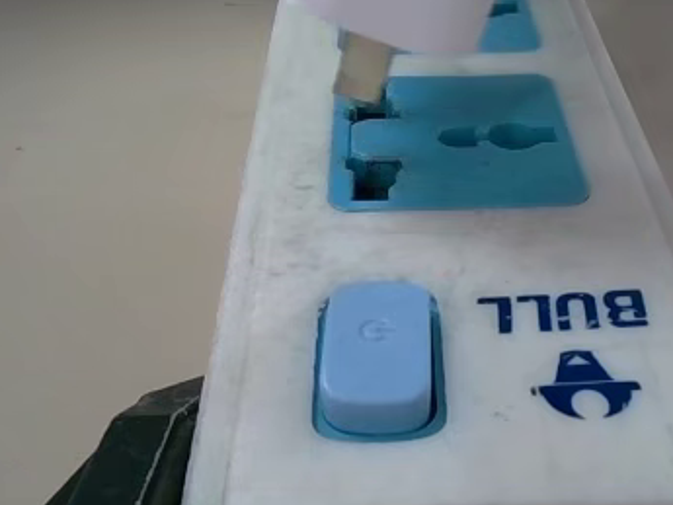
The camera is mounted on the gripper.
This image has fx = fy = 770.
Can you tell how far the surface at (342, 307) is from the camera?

approx. 0.076 m

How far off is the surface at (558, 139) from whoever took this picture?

approx. 0.100 m

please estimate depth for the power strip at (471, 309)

approx. 0.078 m

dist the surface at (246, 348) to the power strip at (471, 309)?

approx. 0.023 m

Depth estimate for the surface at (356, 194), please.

approx. 0.098 m

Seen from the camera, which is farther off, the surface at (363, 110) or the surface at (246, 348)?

the surface at (363, 110)

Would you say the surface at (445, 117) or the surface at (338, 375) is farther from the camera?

the surface at (445, 117)

